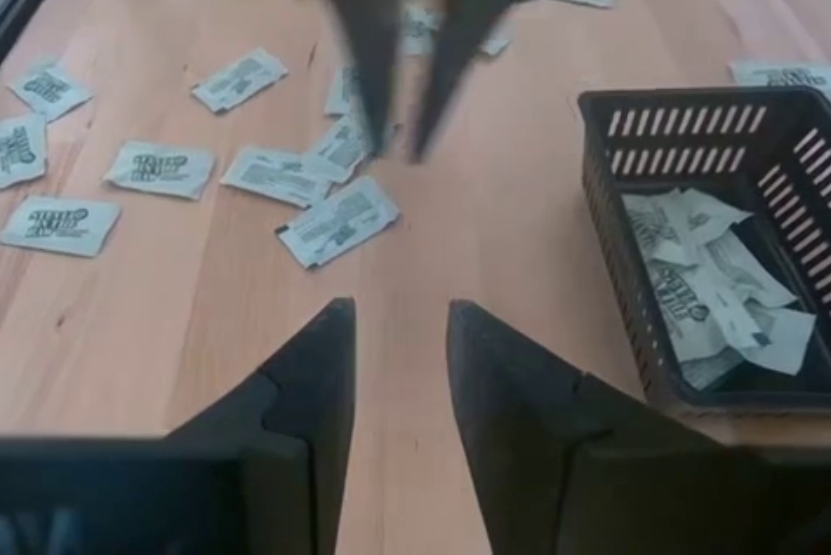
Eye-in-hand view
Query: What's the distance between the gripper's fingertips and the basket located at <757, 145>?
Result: about 276 mm
